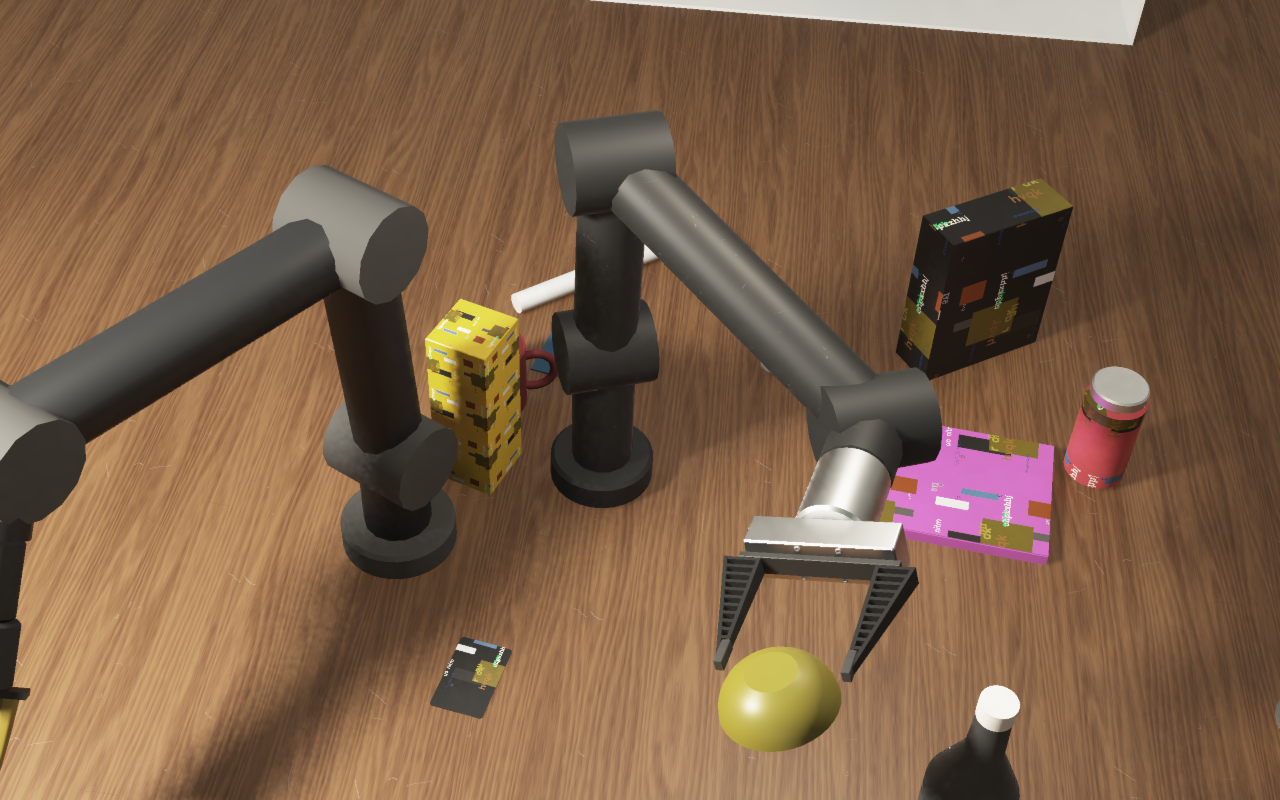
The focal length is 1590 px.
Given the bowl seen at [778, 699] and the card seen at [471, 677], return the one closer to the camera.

the bowl

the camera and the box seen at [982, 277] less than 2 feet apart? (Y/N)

N

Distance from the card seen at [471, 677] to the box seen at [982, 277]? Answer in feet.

2.4 feet

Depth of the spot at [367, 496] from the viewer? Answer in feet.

5.3 feet

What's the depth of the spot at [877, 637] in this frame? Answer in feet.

3.9 feet

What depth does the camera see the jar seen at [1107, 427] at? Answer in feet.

5.6 feet

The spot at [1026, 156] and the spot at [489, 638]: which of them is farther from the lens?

the spot at [1026, 156]

